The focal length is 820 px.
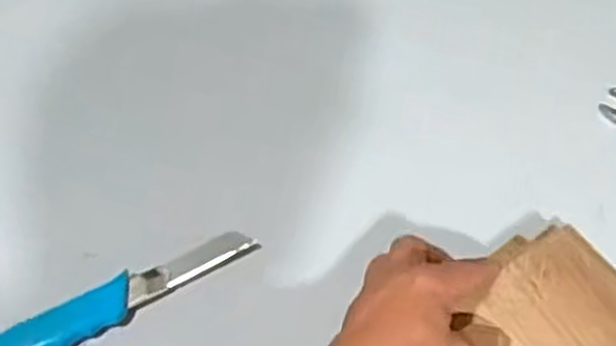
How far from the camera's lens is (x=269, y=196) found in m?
0.764

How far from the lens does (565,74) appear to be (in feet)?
2.289

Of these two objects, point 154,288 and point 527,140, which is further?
point 527,140

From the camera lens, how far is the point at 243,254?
2.025 ft

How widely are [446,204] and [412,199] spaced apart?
0.027 meters

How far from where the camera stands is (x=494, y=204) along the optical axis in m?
0.637

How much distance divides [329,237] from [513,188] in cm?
15.3

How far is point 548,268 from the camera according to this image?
0.542 metres

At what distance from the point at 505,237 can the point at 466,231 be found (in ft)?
0.097

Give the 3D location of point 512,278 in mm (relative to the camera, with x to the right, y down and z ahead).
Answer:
(135, 69, 541)

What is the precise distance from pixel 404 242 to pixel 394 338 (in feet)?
0.335

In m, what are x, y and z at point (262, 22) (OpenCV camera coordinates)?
(-0.043, -0.146, 0.793)

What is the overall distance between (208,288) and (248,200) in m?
0.162

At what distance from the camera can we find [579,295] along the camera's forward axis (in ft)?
1.738

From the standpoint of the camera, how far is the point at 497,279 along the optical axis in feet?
1.778

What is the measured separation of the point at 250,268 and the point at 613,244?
0.907ft

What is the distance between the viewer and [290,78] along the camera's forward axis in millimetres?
781

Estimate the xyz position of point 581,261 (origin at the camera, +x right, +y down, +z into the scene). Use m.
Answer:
(0.183, 0.059, 0.549)

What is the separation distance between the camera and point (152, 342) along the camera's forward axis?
598mm
